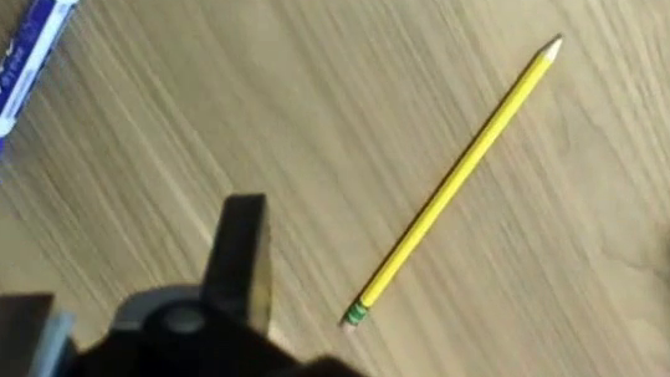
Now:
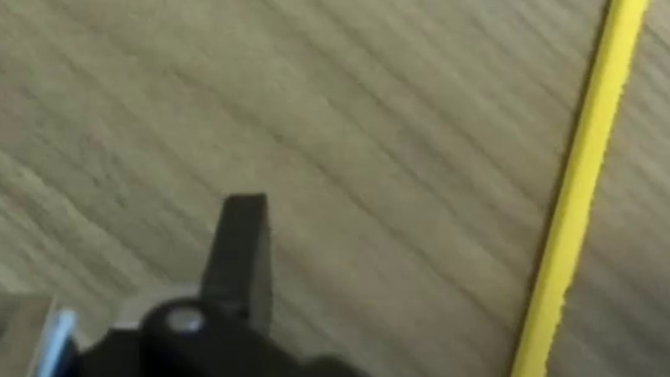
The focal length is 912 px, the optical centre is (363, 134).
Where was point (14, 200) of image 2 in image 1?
[185, 143]
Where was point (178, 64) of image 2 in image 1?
[284, 109]
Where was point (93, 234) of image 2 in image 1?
[217, 168]
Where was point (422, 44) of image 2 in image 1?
[392, 133]
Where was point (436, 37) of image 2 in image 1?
[399, 133]
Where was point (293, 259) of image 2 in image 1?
[304, 203]
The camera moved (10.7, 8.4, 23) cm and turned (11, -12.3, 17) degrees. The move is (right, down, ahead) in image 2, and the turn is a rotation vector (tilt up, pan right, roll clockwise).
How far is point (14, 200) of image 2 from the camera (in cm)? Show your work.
Match in image 1: (185, 143)
Lens distortion: small
With the camera's turn undone = (185, 143) rotated by (-11, 12.3, -17) degrees = (415, 341)
Parallax in x = 415 - 14 = 401 px
Pixels from centre = 415 - 363 = 52 px
Depth = (focal length * move right - pixels from centre * move ahead) / parallax = (912 * 10.7 - 52 * 23) / 401 = (9758.4 - 1196) / 401 = 8562.4 / 401 = 21.4 cm
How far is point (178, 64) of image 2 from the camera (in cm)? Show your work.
Match in image 1: (284, 109)
Lens distortion: small
With the camera's turn undone = (284, 109) rotated by (-11, 12.3, -17) degrees = (501, 279)
Parallax in x = 501 - 178 = 323 px
Pixels from centre = 501 - 363 = 138 px
Depth = (focal length * move right - pixels from centre * move ahead) / parallax = (912 * 10.7 - 138 * 23) / 323 = (9758.4 - 3174) / 323 = 6584.4 / 323 = 20.4 cm
